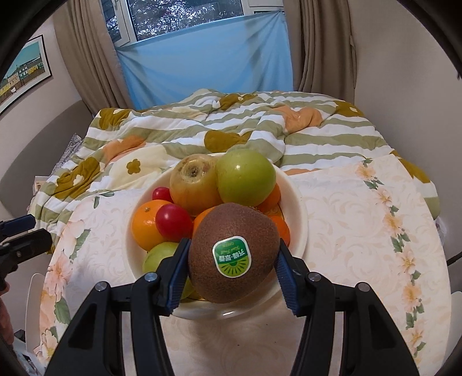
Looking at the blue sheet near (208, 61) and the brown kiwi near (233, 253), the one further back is the blue sheet.
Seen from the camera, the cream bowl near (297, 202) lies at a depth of 0.17 metres.
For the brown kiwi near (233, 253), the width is 0.05 metres.
